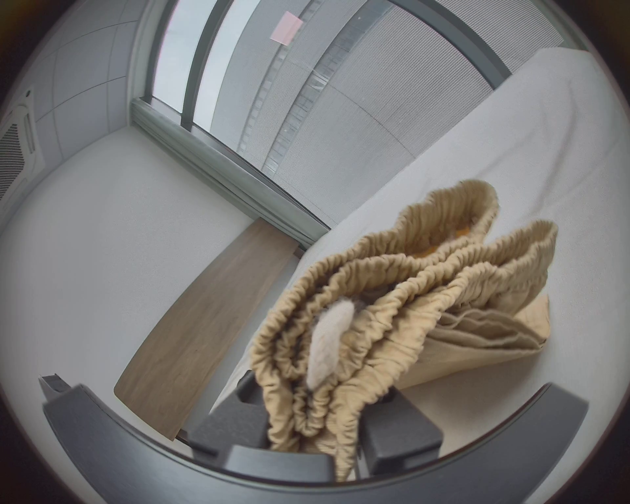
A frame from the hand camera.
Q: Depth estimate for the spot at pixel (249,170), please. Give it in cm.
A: 116.6 centimeters
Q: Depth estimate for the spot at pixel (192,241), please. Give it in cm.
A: 99.3 centimeters
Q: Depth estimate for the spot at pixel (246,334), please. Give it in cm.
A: 84.5 centimeters
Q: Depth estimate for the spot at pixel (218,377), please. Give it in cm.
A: 66.6 centimeters
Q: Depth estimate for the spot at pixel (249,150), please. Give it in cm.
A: 109.8 centimeters
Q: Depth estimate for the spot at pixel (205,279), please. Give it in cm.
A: 88.8 centimeters
